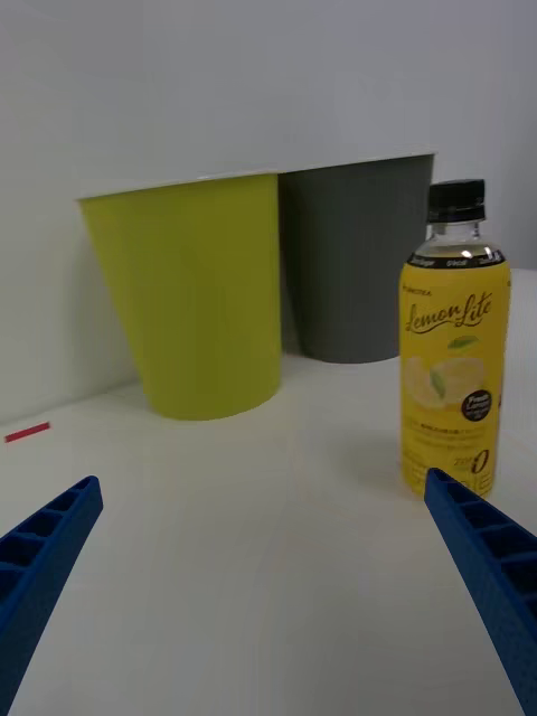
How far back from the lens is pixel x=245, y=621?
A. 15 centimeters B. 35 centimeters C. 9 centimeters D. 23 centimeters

D.

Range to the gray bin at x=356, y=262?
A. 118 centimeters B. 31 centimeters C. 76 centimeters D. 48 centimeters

D.

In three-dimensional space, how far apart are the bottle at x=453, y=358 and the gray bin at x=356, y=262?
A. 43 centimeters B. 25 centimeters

B.

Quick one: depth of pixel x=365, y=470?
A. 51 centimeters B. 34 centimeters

B.

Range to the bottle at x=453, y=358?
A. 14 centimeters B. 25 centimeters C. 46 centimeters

B.

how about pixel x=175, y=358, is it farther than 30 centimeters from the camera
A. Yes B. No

A.

